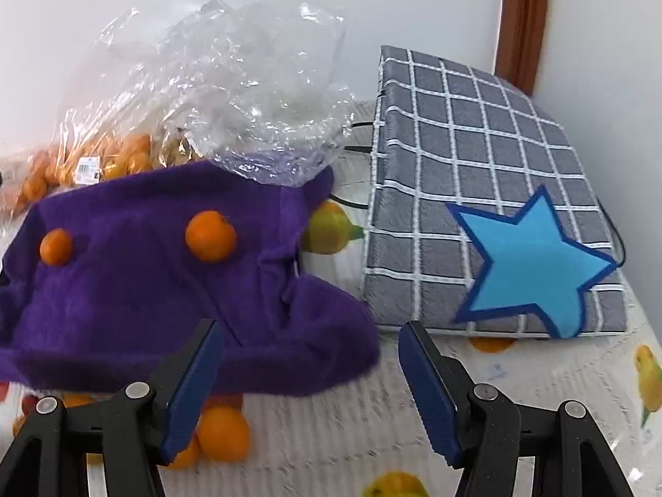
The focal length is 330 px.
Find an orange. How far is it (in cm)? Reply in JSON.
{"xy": [209, 234], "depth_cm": 24.5}
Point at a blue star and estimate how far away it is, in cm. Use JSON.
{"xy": [537, 271], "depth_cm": 21.2}
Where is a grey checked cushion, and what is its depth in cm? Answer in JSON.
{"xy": [459, 135], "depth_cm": 29.4}
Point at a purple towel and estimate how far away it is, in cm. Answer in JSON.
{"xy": [90, 324], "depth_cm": 23.3}
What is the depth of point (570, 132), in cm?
35.6
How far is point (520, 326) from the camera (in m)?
0.19
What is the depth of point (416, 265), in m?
0.23
